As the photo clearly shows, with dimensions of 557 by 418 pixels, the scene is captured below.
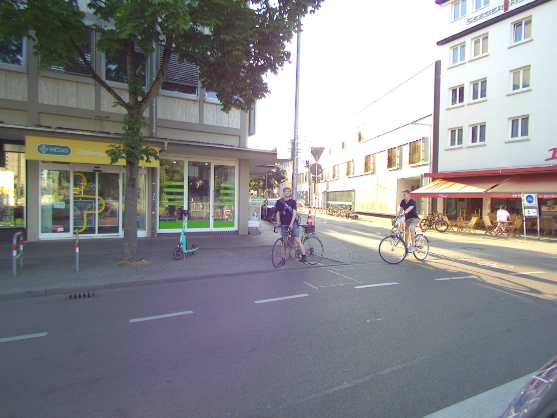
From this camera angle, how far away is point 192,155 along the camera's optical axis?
13.1 m

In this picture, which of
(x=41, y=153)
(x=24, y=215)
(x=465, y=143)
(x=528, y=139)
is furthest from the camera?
(x=465, y=143)

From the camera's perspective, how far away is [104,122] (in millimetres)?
11446

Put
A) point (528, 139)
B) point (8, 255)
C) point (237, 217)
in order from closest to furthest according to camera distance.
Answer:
point (8, 255)
point (237, 217)
point (528, 139)

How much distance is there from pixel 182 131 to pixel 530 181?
1853cm

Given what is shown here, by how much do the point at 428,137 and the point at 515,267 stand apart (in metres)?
21.0

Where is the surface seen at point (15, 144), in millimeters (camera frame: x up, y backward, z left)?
(1849, -10010, 7855)

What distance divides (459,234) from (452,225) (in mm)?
3313

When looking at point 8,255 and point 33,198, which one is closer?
point 8,255

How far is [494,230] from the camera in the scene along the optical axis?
751 inches

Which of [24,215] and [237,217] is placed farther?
[237,217]

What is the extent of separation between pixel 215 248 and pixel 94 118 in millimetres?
5966

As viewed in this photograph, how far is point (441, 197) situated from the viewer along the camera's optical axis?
25670 mm

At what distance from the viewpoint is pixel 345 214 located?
38444 mm

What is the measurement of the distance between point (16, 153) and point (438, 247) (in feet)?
45.3

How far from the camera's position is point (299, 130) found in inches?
378

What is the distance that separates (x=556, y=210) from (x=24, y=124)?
24.9 meters

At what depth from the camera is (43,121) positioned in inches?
418

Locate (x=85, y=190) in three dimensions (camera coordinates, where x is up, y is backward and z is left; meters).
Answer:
(0.71, -13.70, 7.82)

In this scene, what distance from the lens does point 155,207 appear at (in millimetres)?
12185

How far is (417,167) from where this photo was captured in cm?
2857

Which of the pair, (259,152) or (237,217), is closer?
(259,152)

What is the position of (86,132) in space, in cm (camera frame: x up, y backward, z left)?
(208, -949, 539)
